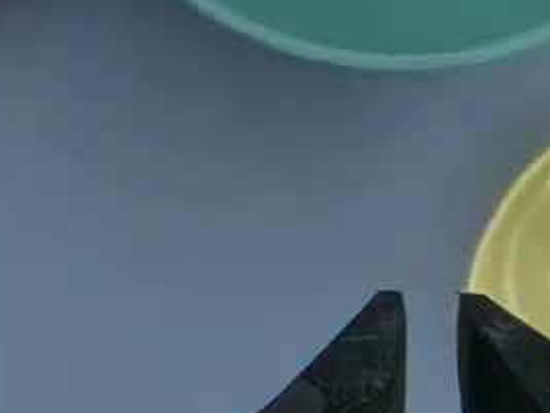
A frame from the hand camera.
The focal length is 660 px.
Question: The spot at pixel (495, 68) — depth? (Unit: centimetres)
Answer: It's roughly 20.8 centimetres from the lens.

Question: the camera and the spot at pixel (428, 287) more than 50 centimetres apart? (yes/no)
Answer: no

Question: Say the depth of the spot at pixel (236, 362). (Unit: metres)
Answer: About 0.241 metres from the camera.

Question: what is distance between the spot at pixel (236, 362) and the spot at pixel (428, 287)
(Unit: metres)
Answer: It's about 0.074 metres.

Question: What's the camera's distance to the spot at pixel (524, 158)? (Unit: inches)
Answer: I'd estimate 8.3 inches.

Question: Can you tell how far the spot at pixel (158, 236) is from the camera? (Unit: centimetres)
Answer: 23.5 centimetres or so.

